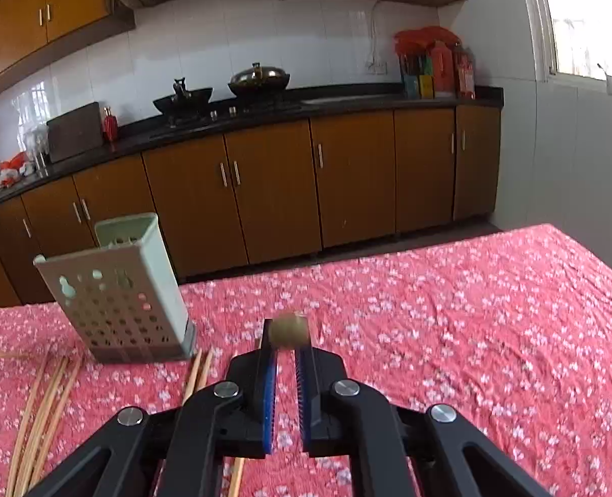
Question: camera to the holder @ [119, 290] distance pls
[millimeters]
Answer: In camera coordinates, the holder @ [119, 290] has a depth of 245mm.

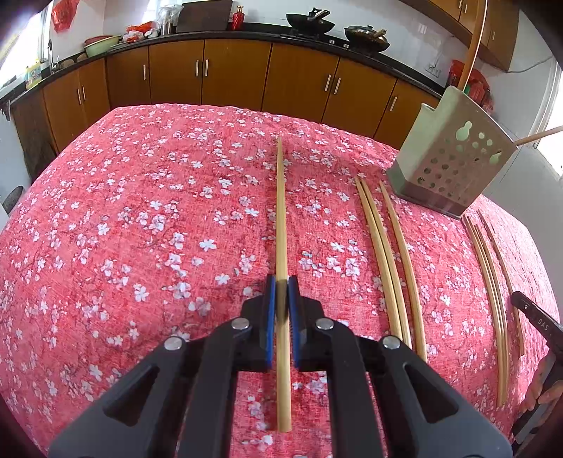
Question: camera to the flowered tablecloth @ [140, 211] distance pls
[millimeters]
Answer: In camera coordinates, the flowered tablecloth @ [140, 211] has a depth of 145mm.

